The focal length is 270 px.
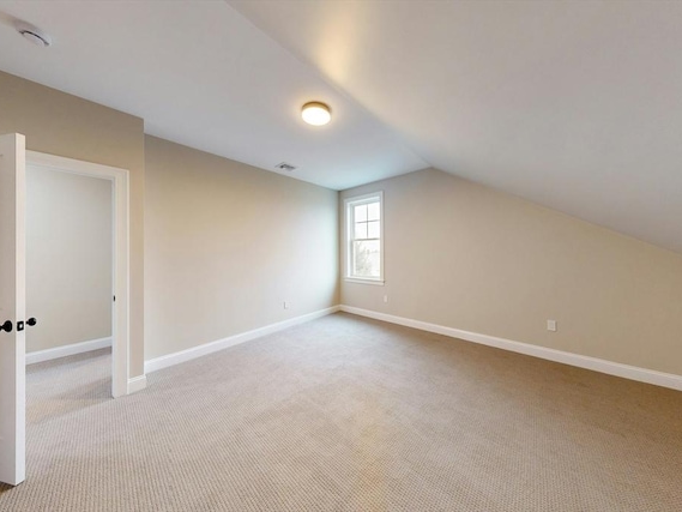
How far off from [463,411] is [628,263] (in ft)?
7.37

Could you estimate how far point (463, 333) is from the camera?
3710mm

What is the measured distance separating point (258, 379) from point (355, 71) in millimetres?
2747

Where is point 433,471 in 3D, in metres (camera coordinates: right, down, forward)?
(0.54, 1.26, 1.55)

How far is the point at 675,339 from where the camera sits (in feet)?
7.67

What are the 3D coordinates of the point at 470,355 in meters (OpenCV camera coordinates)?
(1.57, 1.20, 3.18)

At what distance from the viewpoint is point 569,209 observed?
8.29 feet

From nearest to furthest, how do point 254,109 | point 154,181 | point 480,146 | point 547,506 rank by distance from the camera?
point 547,506 → point 480,146 → point 254,109 → point 154,181

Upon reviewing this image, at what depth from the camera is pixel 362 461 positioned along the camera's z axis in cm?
165

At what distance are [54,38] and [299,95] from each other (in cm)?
144

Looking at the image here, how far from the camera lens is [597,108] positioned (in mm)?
979

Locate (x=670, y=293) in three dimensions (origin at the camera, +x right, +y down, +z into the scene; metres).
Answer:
(3.05, 0.34, 2.36)

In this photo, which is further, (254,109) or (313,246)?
(313,246)

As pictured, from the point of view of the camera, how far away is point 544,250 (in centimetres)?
304

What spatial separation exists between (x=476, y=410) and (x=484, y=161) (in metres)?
2.09

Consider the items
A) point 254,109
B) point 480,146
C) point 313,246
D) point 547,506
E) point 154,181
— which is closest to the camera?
point 547,506

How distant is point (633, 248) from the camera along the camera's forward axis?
2520mm

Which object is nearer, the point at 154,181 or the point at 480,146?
the point at 480,146

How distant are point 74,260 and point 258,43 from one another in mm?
3825

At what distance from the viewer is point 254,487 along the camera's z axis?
149cm

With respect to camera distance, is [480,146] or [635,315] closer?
[480,146]

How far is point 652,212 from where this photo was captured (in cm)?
167

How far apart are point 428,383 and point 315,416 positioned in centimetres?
114
